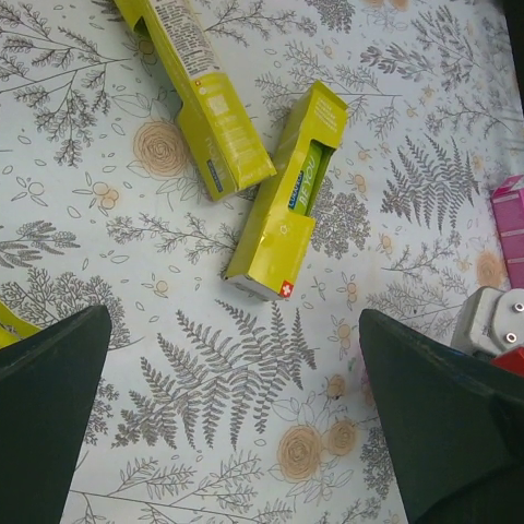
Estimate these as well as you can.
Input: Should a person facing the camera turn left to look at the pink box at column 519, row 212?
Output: yes
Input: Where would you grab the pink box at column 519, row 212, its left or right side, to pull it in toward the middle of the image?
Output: left
